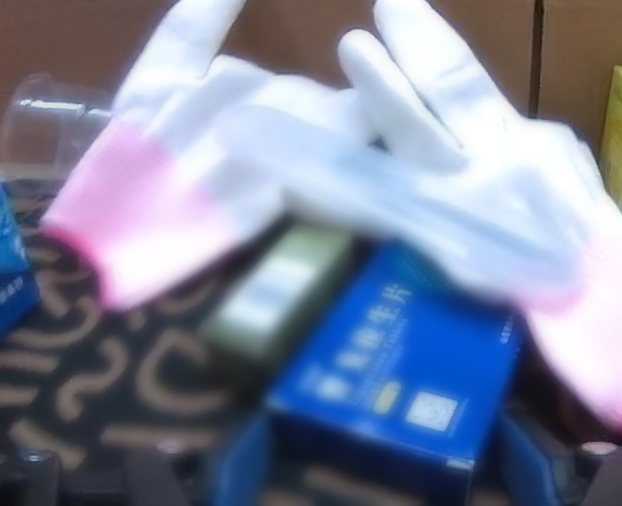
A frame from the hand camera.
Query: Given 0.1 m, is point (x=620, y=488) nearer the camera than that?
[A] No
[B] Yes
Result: B
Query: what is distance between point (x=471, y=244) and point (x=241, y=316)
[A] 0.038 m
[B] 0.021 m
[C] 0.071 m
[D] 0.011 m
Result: C
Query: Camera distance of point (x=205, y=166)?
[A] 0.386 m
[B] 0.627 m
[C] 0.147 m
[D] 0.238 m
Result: D
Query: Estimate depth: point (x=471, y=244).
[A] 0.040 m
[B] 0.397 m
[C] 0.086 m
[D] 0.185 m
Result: D
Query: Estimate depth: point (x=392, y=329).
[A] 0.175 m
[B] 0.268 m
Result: A
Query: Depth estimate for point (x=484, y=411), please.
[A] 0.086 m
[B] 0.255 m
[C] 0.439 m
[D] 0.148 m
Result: D
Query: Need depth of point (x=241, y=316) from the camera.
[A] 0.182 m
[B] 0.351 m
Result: A
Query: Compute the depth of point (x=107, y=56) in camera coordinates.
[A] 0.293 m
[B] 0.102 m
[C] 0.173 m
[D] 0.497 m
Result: A
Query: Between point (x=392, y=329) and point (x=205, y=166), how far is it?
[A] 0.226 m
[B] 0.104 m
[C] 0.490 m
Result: B
